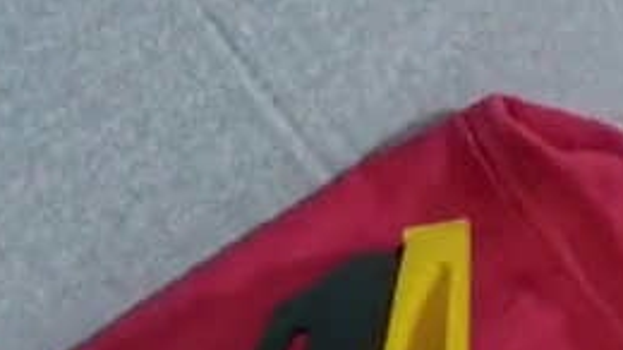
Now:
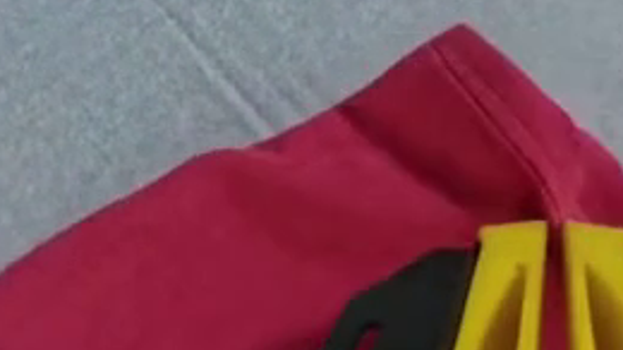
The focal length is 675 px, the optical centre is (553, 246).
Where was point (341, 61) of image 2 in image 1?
[398, 89]
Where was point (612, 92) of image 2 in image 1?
out of view
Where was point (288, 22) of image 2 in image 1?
[344, 37]
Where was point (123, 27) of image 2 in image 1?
[153, 29]
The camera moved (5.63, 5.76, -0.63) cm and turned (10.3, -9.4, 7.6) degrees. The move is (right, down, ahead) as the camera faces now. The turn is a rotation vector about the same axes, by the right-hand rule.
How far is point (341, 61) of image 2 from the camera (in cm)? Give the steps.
Same point in image 1: (398, 89)
Lens distortion: too large to triangulate
Depth ≈ 22.4 cm
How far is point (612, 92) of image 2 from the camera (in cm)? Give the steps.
Same point in image 1: out of view, so can't triangulate
Depth ≈ 27.3 cm
